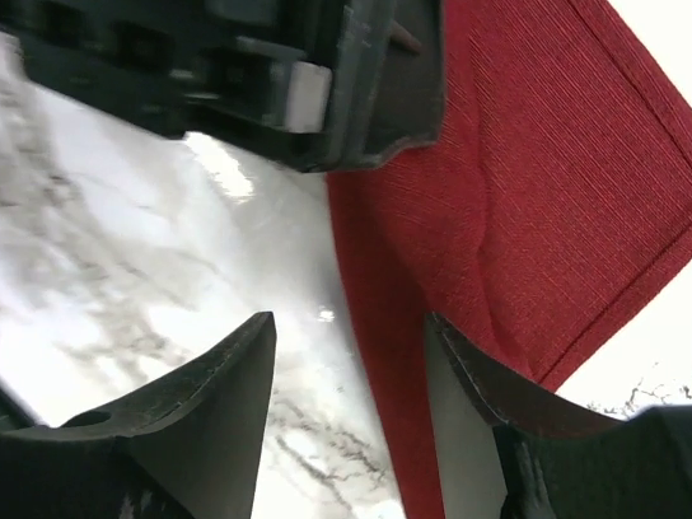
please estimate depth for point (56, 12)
Approximately 0.082 m.
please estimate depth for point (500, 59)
Approximately 0.166 m.
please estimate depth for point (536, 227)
Approximately 0.181 m.
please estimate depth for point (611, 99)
Approximately 0.169 m.
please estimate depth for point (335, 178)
Approximately 0.171 m.
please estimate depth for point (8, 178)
Approximately 0.184 m.
